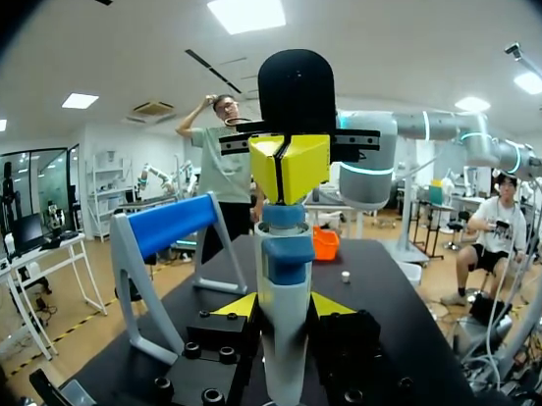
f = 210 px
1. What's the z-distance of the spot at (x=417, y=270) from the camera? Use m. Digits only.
1.438
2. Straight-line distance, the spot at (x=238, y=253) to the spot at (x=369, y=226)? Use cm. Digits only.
380.3
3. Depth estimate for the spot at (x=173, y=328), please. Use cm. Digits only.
25.4
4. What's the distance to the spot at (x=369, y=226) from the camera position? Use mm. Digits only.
3931
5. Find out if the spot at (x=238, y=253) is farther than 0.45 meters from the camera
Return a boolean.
True
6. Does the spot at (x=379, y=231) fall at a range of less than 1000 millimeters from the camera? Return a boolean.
False
